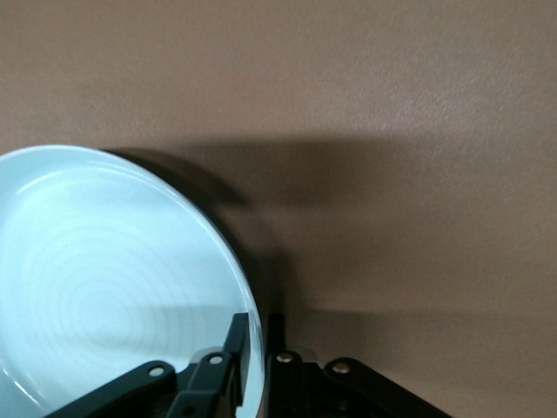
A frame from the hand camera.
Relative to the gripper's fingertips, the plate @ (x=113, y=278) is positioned 77 mm left, 23 mm up and 15 mm forward.
